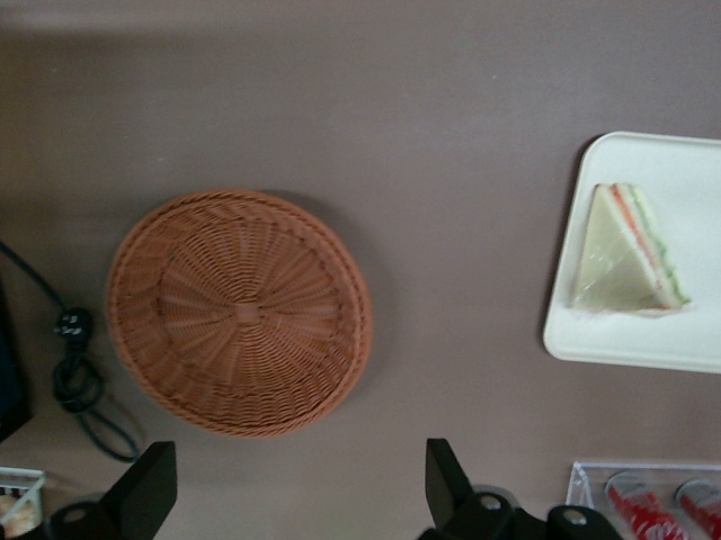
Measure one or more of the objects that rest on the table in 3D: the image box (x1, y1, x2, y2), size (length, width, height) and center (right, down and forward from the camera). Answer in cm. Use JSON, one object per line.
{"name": "brown wicker basket", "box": [108, 190, 372, 436], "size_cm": [28.1, 28.1, 5.7], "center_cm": [-13.0, 5.1, 50.5]}

